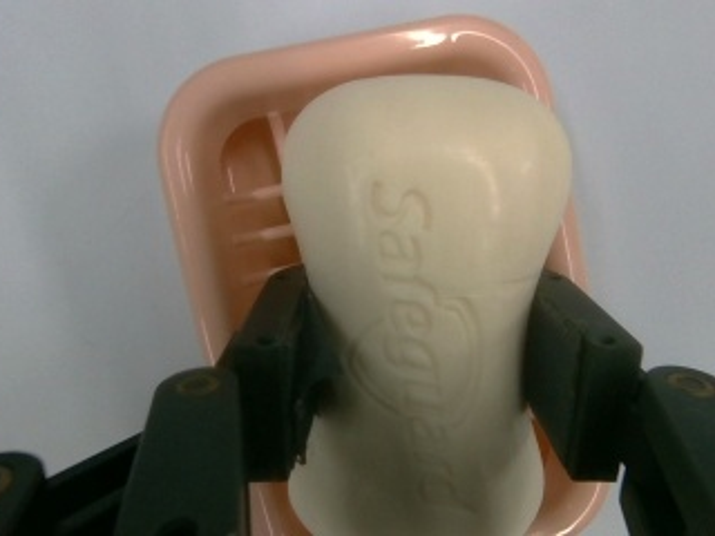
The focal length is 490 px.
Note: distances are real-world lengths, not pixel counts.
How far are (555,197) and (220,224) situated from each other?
0.069 metres

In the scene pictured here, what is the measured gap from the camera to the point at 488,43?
10.4 cm

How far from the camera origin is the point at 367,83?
8.0cm

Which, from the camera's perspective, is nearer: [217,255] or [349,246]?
[349,246]

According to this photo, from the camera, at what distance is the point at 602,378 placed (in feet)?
0.229

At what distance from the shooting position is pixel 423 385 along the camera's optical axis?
81mm

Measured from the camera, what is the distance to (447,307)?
0.078 metres

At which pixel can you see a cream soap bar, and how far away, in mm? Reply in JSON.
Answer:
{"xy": [430, 302], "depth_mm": 78}

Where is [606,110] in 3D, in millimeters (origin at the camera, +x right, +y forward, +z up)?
(70, 134, 44)

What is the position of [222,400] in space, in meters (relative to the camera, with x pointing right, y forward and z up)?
(-0.018, 0.064, -0.017)

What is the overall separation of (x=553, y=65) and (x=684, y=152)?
1.84 inches

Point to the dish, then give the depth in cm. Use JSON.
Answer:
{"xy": [197, 190], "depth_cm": 10.3}

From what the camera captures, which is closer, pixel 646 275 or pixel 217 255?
pixel 217 255

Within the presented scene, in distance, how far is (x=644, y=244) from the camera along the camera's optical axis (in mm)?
140

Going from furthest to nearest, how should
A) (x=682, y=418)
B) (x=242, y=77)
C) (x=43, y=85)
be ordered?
(x=43, y=85)
(x=242, y=77)
(x=682, y=418)

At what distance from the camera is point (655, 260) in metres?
0.140

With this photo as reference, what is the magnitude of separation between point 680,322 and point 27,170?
188 mm

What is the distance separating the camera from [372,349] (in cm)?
8.2

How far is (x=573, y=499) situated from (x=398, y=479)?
3.6 cm
